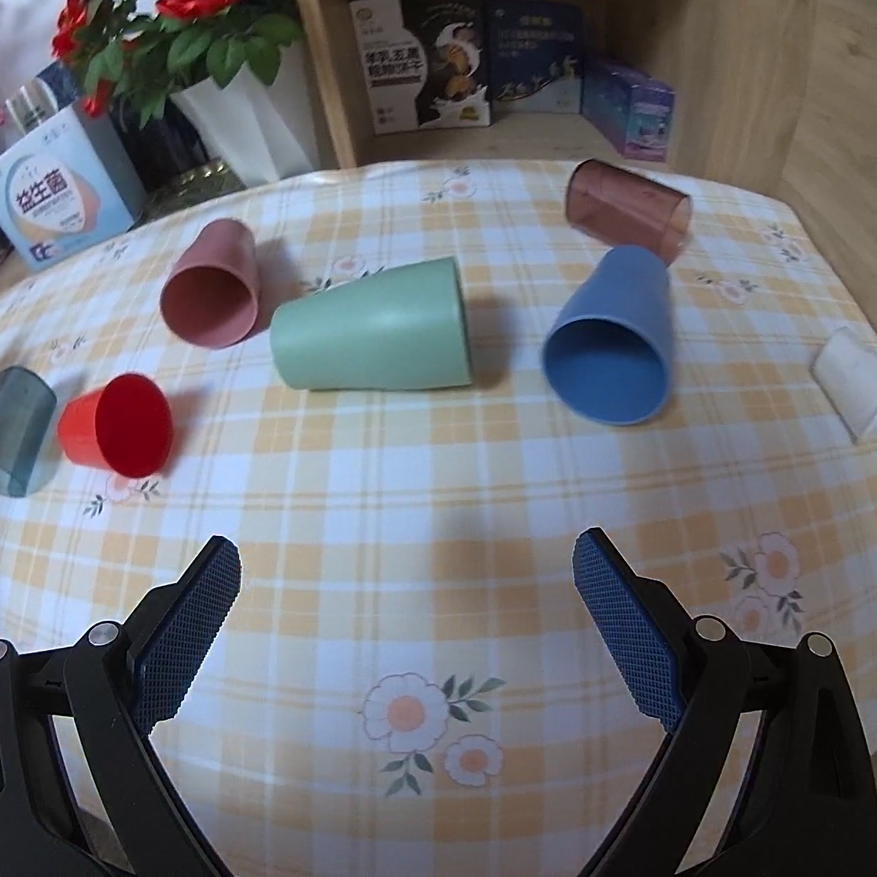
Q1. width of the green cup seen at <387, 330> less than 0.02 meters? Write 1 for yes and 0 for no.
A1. 0

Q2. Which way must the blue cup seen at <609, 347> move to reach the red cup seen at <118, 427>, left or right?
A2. Left

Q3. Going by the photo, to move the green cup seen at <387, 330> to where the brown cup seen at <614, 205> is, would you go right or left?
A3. Right

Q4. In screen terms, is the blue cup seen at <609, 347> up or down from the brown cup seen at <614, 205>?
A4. Down

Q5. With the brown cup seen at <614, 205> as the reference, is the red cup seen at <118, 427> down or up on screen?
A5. Down

